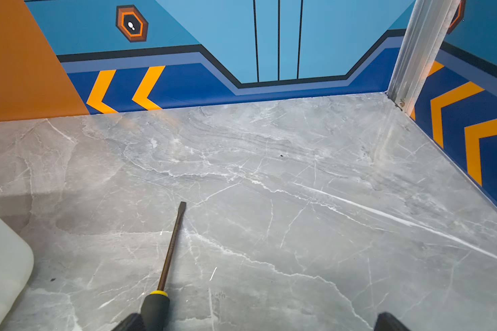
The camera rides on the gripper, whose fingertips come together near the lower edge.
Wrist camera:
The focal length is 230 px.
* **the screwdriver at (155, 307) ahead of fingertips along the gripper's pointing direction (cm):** 5
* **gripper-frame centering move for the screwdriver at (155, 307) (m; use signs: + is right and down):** [-0.08, 0.05]
